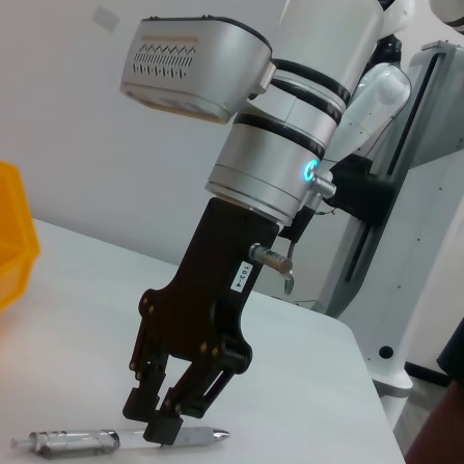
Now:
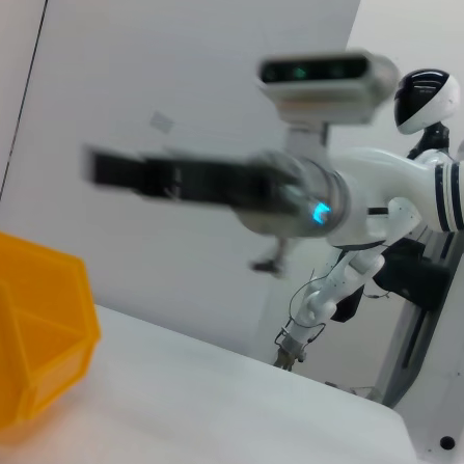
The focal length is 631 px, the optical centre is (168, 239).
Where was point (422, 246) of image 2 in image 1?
[370, 162]
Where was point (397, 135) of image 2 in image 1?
hidden
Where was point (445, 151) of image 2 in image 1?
[397, 64]
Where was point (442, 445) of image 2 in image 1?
[381, 354]
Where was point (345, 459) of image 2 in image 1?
[296, 372]
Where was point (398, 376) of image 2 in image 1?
[341, 289]
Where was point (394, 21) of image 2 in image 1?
out of view
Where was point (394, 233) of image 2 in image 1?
[343, 149]
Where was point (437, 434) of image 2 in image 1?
[377, 344]
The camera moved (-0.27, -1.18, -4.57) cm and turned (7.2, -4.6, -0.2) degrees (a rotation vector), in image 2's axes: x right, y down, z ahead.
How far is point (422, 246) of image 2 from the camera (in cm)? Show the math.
In image 1: (370, 162)
Lens distortion: small
With the camera's turn undone = (370, 162) rotated by (-7.2, 4.6, 0.2) degrees = (426, 241)
Disparity in y = 241 − 246 = -5 px, too small to triangulate
Estimated depth ≈ 197.8 cm
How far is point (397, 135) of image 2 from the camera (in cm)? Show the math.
In image 1: hidden, so can't triangulate
Estimated depth ≈ 241.5 cm
